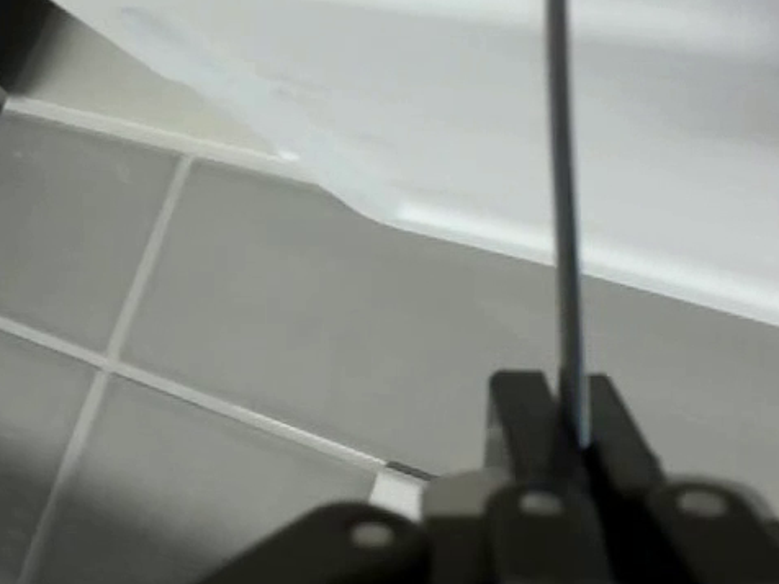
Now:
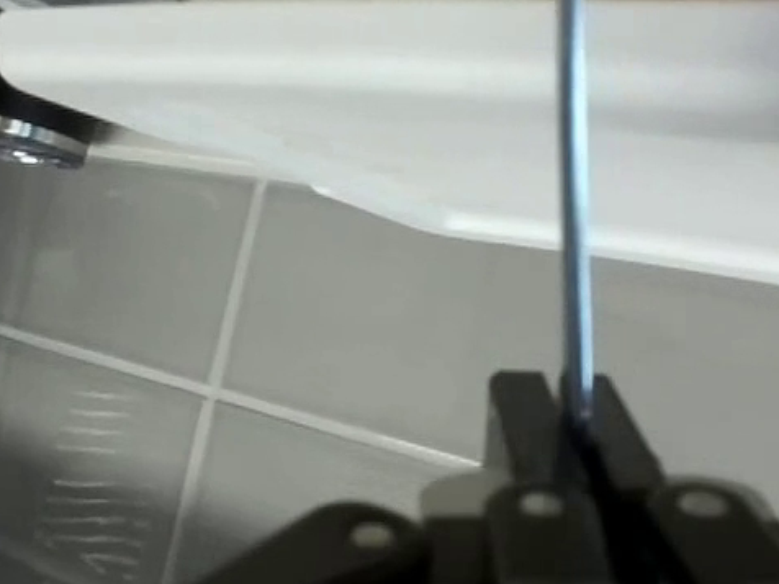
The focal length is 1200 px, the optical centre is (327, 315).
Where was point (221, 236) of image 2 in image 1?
[136, 208]
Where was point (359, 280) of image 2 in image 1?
[278, 267]
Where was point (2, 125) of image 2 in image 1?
out of view
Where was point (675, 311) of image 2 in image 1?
[595, 332]
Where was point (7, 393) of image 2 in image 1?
out of view
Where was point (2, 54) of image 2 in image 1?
out of view
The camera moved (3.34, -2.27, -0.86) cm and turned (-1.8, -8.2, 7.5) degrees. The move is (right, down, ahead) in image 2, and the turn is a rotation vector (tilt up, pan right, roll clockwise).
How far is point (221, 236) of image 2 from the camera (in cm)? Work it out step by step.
Match in image 1: (136, 208)
Lens distortion: small
Corrected for the turn = (136, 208) rotated by (1.8, 8.2, -7.5) degrees = (294, 186)
Parallax in x = 294 - 221 = 73 px
Pixels from centre = 294 - 327 = -33 px
Depth = (focal length * move right - pixels from centre * move ahead) / parallax = (1200 * 3.34 - (-33) * (-0.86)) / 73 = (4008 - 28.38) / 73 = 3979.62 / 73 = 54.5 cm
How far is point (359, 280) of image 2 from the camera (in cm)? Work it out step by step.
Match in image 1: (278, 267)
Lens distortion: small
Corrected for the turn = (278, 267) rotated by (1.8, 8.2, -7.5) degrees = (441, 225)
Parallax in x = 441 - 359 = 82 px
Pixels from centre = 441 - 327 = 114 px
Depth = (focal length * move right - pixels from centre * move ahead) / parallax = (1200 * 3.34 - 114 * (-0.86)) / 82 = (4008 - (-98.04)) / 82 = 4106.04 / 82 = 50.1 cm
